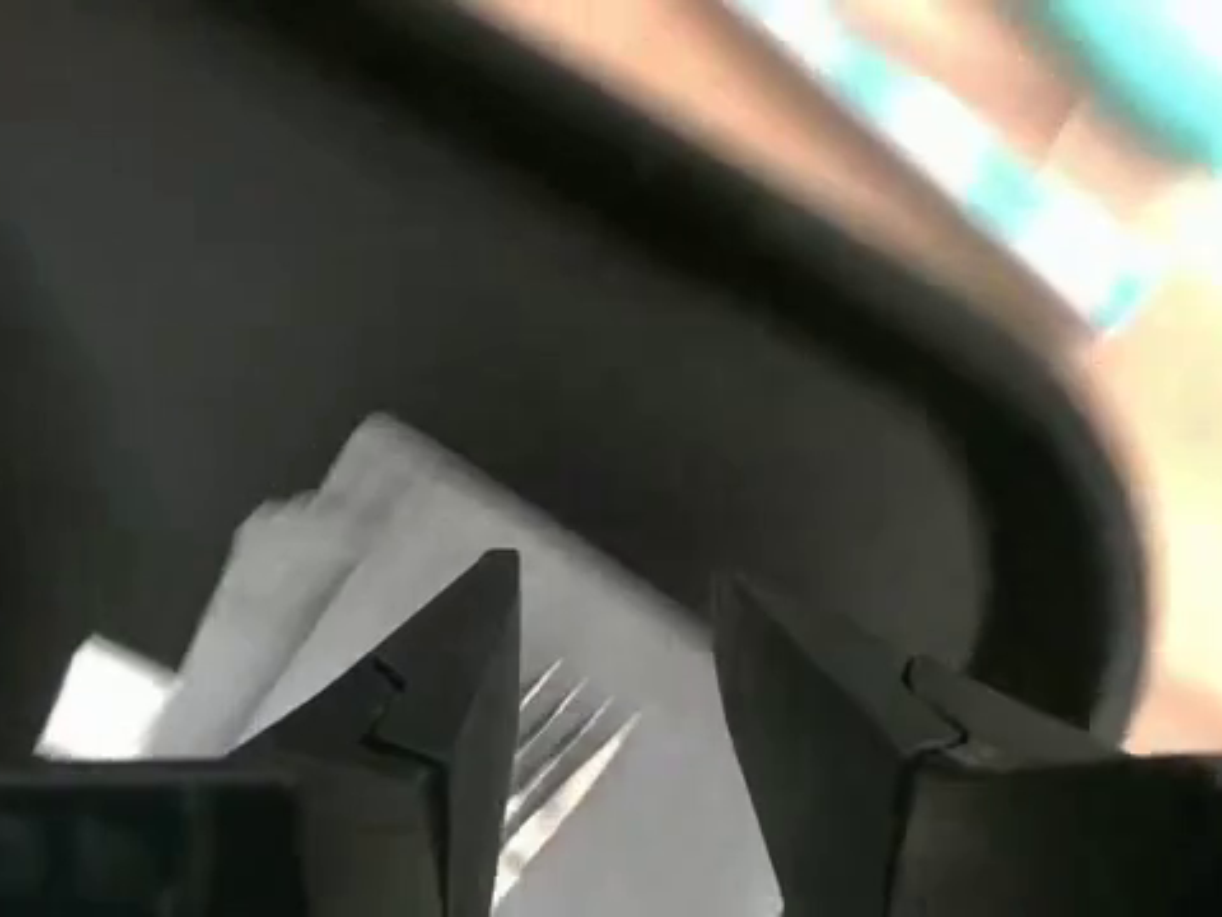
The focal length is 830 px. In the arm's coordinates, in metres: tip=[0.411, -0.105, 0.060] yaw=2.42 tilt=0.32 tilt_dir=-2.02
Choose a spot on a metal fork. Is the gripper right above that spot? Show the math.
Metal fork: at (566, 727)
Going straight down, the gripper lands at: (634, 524)
Error right in the image ≈ -0.014 m
Error up in the image ≈ -0.042 m
Image right, in the arm's axes = (cos(yaw), sin(yaw)) = (cos(2.42), sin(2.42)) = (-0.751, 0.661)
Image up, in the arm's axes = (-sin(yaw), cos(yaw)) = (-0.661, -0.751)
Move = error right × image right + error up × image up = -0.014 × (-0.751, 0.661) + (-0.042) × (-0.661, -0.751) = (0.038, 0.022) m
New position = tip + move = (0.411, -0.105) + (0.038, 0.022) = (0.449, -0.083) m
Length of the move = √(0.038² + 0.022²) = 0.044 m
Lined up (within 0.02 m)? 0.044 ≥ 0.02, so no
